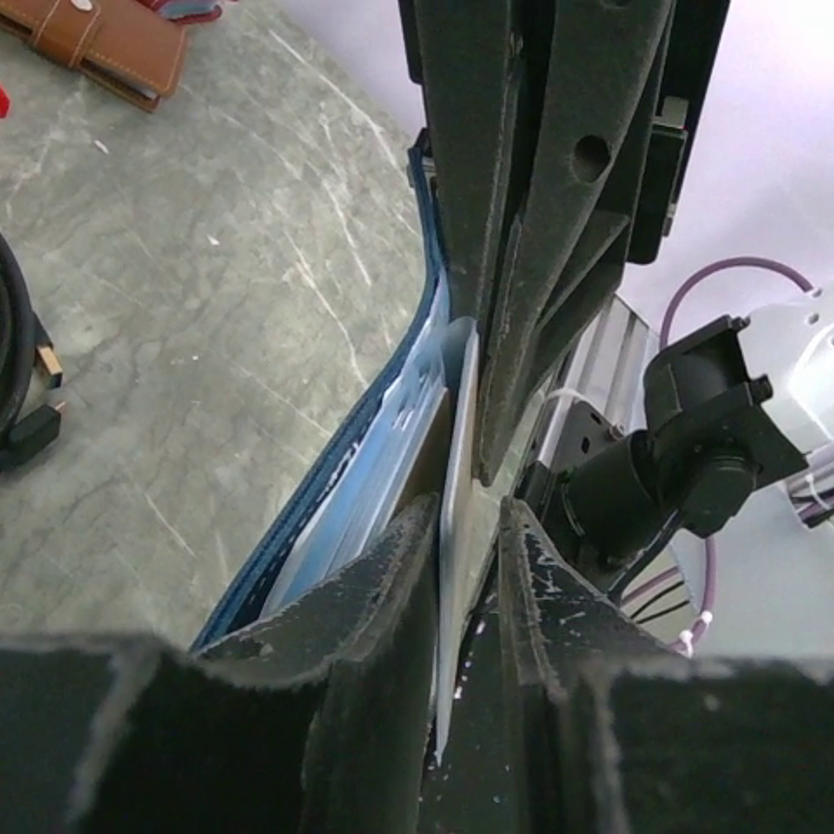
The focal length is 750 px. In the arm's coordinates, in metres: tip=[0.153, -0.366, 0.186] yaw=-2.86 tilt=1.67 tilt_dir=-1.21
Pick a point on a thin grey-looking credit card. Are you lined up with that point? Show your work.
Thin grey-looking credit card: pixel (459, 450)
Spot straight below the gripper: (142, 766)
Error right in the picture ≈ -0.002 m
Error up in the picture ≈ 0.017 m
Picture right, in the arm's axes = (cos(yaw), sin(yaw)) = (cos(-2.86), sin(-2.86)) = (-0.961, -0.278)
Picture up, in the arm's axes = (-sin(yaw), cos(yaw)) = (0.278, -0.961)
Move = error right * picture right + error up * picture up = -0.002 * (-0.961, -0.278) + 0.017 * (0.278, -0.961) = (0.007, -0.016) m
Goal = tip + move = (0.153, -0.366) + (0.007, -0.016) = (0.160, -0.382) m
Length of the move = sqrt(0.007^2 + (-0.016)^2) = 0.017 m
Lined up (within 0.02 m)? 0.017 < 0.02, so yes
